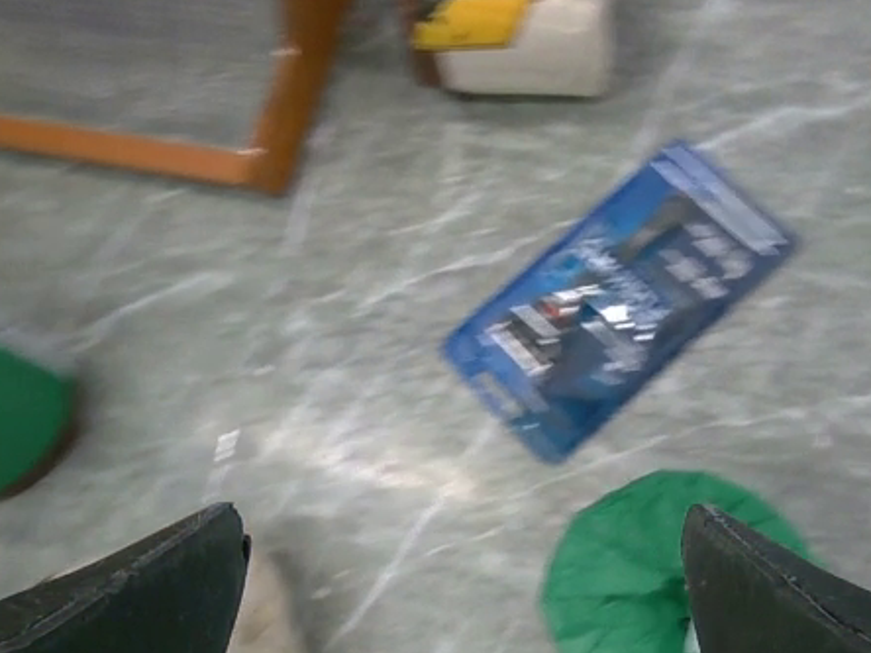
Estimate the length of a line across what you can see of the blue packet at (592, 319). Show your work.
Actual span ≈ 19.6 cm
Opposite edges: (493, 410), (737, 189)
Span in the image = √((737 − 493)² + (410 − 189)²) = 329 px
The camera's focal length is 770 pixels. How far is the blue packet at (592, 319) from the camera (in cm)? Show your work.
Distance from the camera = focal length × actual span / span in the image = 770 × 19.6 / 329 = 45.9 cm
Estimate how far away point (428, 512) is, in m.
0.443
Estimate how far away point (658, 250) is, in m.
0.451
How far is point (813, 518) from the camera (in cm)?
41.1
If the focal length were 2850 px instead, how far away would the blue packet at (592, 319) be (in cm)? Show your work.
Distance from the camera = focal length × actual span / span in the image = 2850 × 19.6 / 329 = 169.8 cm
